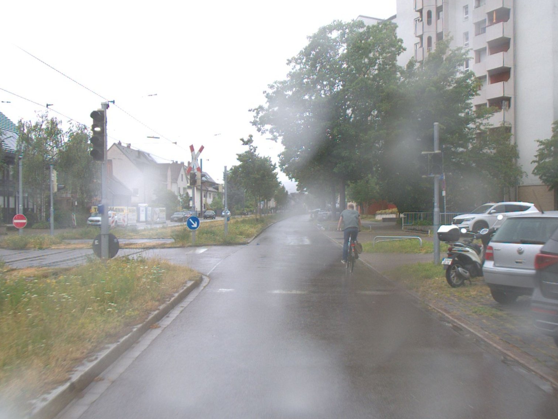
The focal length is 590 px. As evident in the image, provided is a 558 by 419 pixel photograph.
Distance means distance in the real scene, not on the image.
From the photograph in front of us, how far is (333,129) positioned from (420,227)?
11201 mm

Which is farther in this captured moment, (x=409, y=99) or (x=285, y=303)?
(x=409, y=99)

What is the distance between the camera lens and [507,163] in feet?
167

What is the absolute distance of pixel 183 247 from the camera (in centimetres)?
2464

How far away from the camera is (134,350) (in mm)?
6714

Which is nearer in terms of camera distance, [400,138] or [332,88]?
[400,138]

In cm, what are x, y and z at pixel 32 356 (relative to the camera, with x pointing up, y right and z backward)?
(-124, -218, -533)

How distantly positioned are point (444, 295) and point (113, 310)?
18.8 feet

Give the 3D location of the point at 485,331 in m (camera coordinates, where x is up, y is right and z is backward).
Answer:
(-1.51, 2.68, -7.64)

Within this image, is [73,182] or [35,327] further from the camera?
[73,182]

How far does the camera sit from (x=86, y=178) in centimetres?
5583

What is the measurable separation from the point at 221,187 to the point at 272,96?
12811mm

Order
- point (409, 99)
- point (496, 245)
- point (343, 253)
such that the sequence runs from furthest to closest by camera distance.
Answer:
point (409, 99), point (343, 253), point (496, 245)

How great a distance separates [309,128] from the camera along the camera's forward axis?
43.8m

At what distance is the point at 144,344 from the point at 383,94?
35452 mm

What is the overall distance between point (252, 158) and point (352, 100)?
12.6 m

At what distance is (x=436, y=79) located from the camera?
40.7 meters

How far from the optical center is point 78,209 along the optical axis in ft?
203

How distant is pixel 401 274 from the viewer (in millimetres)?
13848

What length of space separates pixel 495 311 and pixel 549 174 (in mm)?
44245

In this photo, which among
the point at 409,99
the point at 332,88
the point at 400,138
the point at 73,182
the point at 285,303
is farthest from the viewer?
the point at 73,182

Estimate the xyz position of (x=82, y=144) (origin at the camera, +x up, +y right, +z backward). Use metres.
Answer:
(5.30, -16.93, -51.60)

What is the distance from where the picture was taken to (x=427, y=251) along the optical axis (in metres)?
20.1
